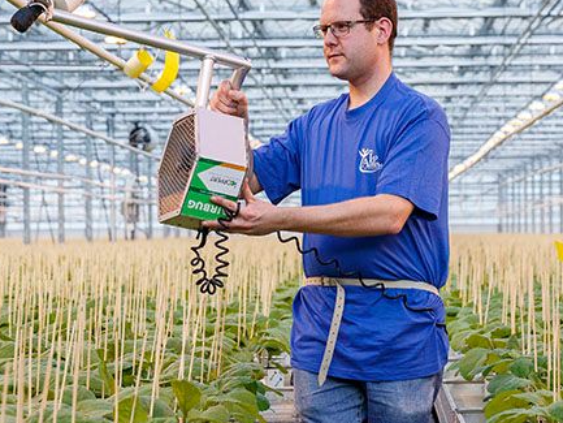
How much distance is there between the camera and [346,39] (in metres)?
2.49

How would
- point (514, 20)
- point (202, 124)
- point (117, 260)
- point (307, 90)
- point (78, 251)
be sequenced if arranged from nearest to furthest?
point (202, 124)
point (117, 260)
point (78, 251)
point (514, 20)
point (307, 90)

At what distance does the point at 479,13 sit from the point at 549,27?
447cm

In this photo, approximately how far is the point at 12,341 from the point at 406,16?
9.57 metres

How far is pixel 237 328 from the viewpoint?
15.7ft

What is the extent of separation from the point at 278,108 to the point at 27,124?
456 centimetres

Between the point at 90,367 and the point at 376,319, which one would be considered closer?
the point at 376,319

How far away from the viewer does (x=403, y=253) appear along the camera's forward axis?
256 centimetres

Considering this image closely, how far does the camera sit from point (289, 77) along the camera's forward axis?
22067 mm

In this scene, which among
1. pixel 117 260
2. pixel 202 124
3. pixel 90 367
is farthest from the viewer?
pixel 117 260

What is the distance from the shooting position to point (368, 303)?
2545mm

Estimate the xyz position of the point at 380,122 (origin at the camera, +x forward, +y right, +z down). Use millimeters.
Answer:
(2529, 221, -196)

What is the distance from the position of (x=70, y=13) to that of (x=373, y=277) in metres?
0.87

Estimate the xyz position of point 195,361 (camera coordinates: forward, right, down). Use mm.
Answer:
(3786, -287, 501)

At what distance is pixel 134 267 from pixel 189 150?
599 cm

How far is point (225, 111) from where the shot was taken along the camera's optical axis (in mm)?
2344

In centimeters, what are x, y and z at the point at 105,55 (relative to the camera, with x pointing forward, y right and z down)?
(457, -69, -61)

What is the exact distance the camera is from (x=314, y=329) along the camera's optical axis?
8.49 ft

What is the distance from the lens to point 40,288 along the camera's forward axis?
20.1 ft

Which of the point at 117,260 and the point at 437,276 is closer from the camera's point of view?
the point at 437,276

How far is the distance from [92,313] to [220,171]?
312 cm

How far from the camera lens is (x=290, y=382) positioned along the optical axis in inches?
182

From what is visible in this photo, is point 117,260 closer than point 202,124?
No
